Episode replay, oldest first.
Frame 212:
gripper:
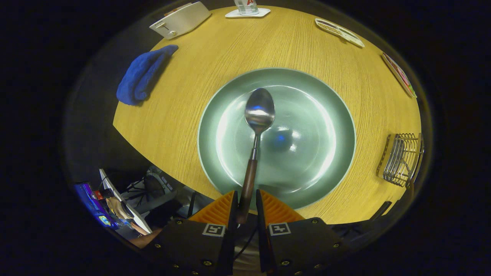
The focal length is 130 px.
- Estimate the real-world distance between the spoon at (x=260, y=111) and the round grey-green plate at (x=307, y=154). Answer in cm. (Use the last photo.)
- About 8.8 centimetres, straight-line.
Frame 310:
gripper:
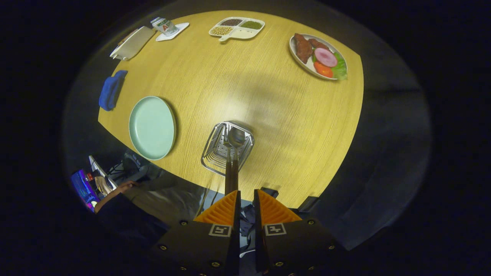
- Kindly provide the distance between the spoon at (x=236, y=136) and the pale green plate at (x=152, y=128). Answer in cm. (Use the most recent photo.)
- Roughly 27.0 centimetres in a straight line.
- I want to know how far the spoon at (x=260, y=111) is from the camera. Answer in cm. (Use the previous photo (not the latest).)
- Somewhere near 15.3 centimetres.
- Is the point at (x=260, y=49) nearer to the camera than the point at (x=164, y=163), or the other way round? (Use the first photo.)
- The closer one is the point at (x=260, y=49).
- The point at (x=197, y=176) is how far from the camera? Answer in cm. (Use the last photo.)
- Close to 33.4 centimetres.
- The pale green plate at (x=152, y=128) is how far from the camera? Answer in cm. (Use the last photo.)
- It's roughly 30.4 centimetres from the lens.
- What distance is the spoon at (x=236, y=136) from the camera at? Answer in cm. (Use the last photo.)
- About 30.3 centimetres from the camera.
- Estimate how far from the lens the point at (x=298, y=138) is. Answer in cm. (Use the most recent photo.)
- It's about 30.6 centimetres away.
